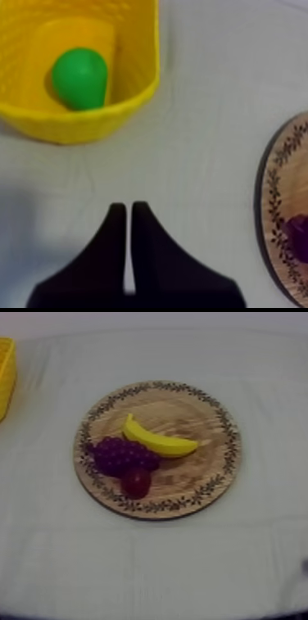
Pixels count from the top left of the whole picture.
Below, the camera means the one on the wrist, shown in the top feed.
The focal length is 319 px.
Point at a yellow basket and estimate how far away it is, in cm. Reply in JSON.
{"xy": [64, 131], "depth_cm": 32.3}
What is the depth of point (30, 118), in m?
0.276
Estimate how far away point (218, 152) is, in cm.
41.3
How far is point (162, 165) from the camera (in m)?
0.402
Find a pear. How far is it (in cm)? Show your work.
Location: (79, 77)
Endpoints: (51, 79), (107, 79)
Apparent span = 107 − 51 = 56 px
Physical span ≈ 6.8 cm
Depth = focal length × physical span ÷ apparent span = 319 × 6.8 ÷ 56 = 38.7 cm
